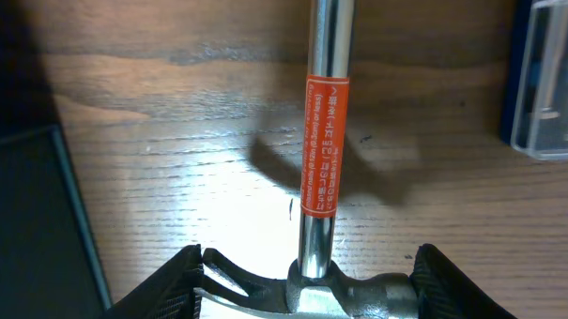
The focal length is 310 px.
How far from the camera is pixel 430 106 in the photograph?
0.355ft

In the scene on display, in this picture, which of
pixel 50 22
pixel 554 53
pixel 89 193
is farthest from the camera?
pixel 89 193

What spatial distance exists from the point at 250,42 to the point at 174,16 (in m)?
0.03

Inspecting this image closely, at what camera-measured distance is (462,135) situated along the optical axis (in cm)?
11.1

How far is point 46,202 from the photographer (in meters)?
0.12

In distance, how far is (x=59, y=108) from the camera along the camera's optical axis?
124 mm

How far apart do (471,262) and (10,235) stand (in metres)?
0.18

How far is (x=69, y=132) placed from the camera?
12.7 cm

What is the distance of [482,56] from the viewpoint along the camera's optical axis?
0.10m

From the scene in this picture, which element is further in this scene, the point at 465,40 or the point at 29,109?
the point at 29,109

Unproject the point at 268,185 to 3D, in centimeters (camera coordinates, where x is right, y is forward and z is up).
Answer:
(-0.7, 12.6, -1.1)

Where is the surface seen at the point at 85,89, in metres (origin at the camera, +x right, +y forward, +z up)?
(-0.079, 0.120, 0.028)

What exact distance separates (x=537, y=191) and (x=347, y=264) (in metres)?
0.08

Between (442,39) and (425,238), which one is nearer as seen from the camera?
(442,39)

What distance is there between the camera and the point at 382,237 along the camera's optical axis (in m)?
0.13

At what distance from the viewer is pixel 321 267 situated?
0.08 m

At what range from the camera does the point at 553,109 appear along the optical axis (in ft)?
0.31

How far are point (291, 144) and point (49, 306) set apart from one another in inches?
4.70

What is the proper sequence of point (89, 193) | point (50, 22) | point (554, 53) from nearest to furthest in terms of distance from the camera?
point (554, 53)
point (50, 22)
point (89, 193)

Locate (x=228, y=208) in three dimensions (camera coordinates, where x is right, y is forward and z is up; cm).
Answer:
(-2.4, 13.2, -2.1)

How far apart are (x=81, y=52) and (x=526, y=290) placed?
207 mm

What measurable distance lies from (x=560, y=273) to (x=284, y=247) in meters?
0.12

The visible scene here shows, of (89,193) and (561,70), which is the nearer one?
(561,70)
